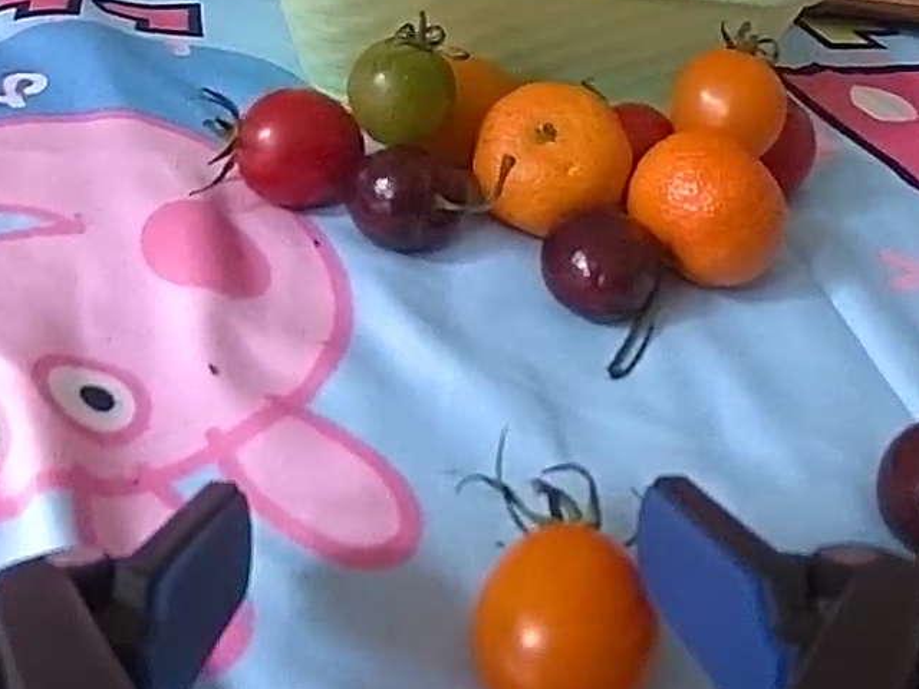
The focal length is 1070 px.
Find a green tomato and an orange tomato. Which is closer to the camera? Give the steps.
Green tomato: at (402, 89), depth ≈ 24.5 cm
Orange tomato: at (562, 626), depth ≈ 14.5 cm
Compare the depths: 14.5 < 24.5
Closer: orange tomato
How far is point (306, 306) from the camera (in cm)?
22.6
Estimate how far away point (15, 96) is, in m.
0.284
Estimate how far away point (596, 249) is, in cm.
22.9
